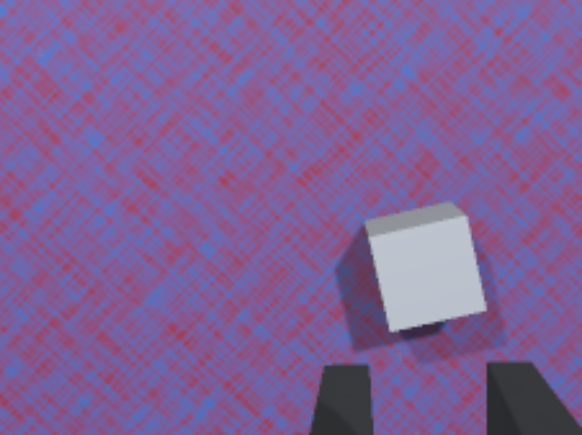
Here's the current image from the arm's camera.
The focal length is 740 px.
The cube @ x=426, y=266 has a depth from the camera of 17.9 centimetres.
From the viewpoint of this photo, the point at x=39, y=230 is 20.8 centimetres away.
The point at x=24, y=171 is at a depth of 20.5 centimetres.
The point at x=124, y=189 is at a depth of 20.5 centimetres.
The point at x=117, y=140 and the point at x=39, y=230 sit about 3.3 centimetres from each other.
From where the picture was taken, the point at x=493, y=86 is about 19.5 centimetres away.
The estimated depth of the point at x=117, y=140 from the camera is 20.3 centimetres.
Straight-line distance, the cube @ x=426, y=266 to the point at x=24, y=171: 11.1 centimetres.
